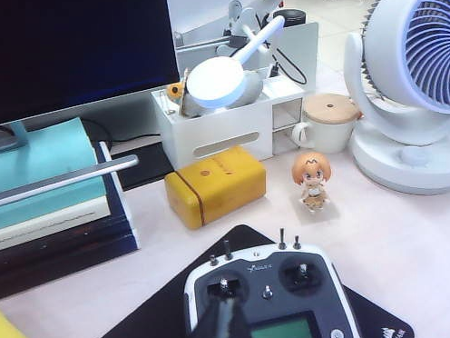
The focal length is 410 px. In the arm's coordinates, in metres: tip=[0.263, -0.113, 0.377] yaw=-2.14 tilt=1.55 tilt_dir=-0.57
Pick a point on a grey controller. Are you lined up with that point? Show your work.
Grey controller: at (276, 308)
Going straight down, the gripper lands: below the picture
Offset right in the picture ≈ 0.000 m
Offset up in the picture ≈ 0.227 m
Picture right, in the arm's axes = (cos(yaw), sin(yaw)) = (cos(-2.14), sin(-2.14)) = (-0.539, -0.842)
Picture up, in the arm's axes = (-sin(yaw), cos(yaw)) = (0.842, -0.539)
Move = offset right · picture right + offset up · picture up = 0.000 · (-0.539, -0.842) + 0.227 · (0.842, -0.539) = (0.191, -0.122) m
Target = tip + move = (0.263, -0.113) + (0.191, -0.122) = (0.454, -0.235) m
Distance to move = √(0.191² + (-0.122)²) = 0.227 m
Lined up (within 0.02 m)? 0.227 ≥ 0.02, so no
